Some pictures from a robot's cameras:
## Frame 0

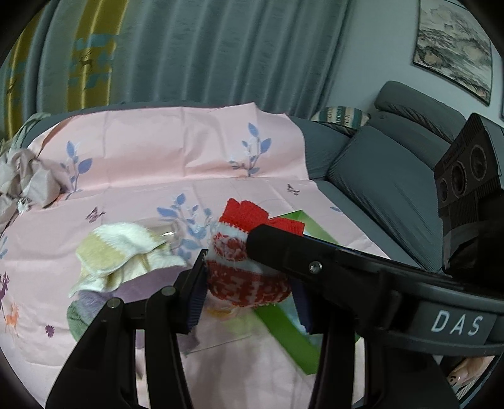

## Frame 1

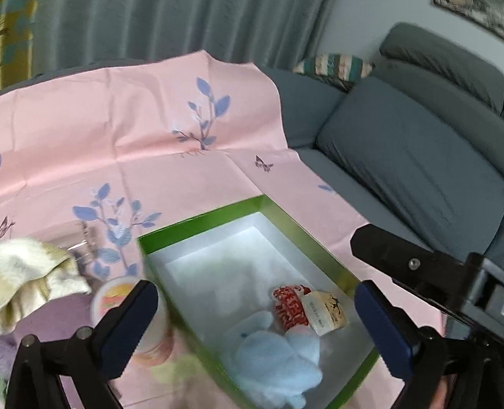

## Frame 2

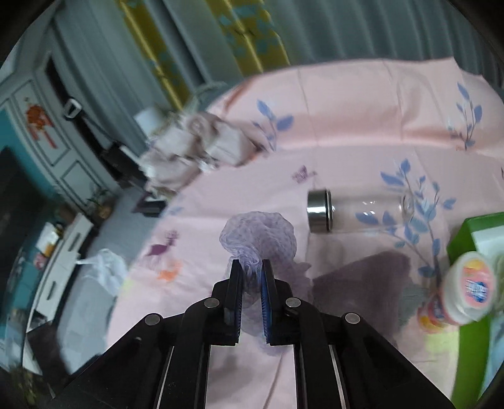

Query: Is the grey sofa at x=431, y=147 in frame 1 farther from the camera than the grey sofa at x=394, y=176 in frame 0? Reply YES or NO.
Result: NO
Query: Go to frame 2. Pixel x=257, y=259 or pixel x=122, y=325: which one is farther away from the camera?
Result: pixel x=122, y=325
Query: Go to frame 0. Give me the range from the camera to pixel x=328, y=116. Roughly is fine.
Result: approx. 94 centimetres
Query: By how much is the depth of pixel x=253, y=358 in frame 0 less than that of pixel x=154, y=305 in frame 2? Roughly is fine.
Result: 9 centimetres
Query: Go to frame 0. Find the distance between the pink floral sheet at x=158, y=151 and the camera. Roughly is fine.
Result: approx. 49 centimetres
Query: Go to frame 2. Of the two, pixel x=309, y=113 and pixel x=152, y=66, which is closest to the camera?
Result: pixel x=309, y=113
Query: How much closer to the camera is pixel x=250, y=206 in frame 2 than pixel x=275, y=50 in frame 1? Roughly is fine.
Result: 68 centimetres
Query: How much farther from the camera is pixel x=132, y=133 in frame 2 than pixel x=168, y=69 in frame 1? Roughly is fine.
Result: 71 centimetres
